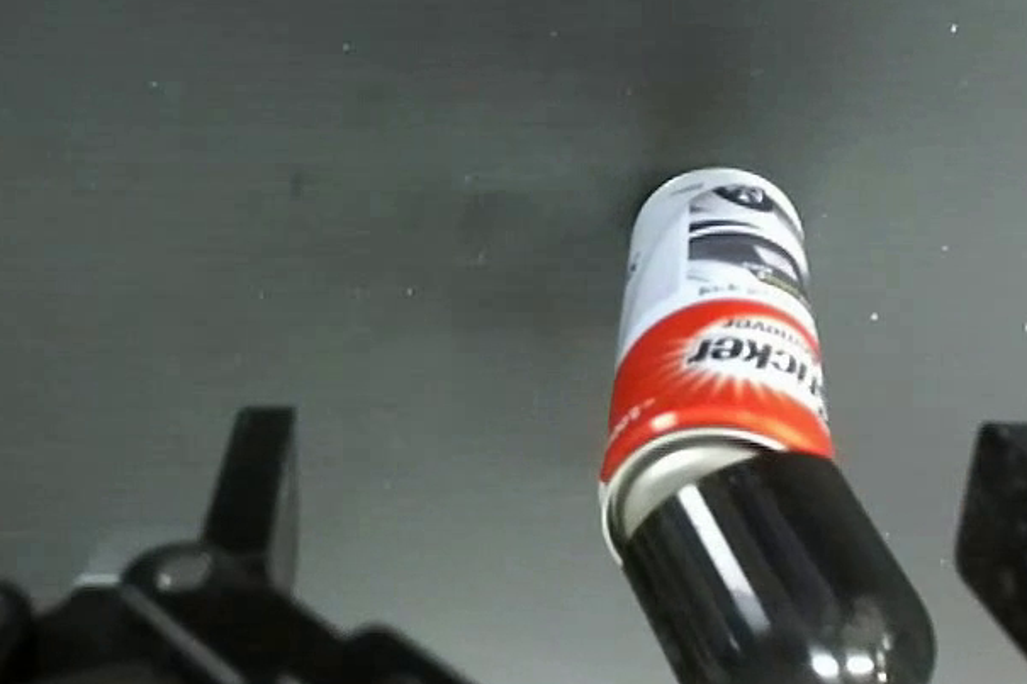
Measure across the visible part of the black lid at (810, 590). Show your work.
True size ≈ 4.9 cm
Endpoints: (672, 659), (889, 551)
Apparent size = sqrt((889 - 672)^2 + (659 - 551)^2) = 242 px
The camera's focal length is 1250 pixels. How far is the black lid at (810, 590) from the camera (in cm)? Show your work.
Depth = focal length * true size / apparent size = 1250 * 4.9 / 242 = 25.3 cm
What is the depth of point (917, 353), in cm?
40.9
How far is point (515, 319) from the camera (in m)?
0.435
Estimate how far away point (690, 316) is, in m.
0.314
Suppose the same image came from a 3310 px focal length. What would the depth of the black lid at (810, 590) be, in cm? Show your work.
Depth = focal length * true size / apparent size = 3310 * 4.9 / 242 = 67.0 cm
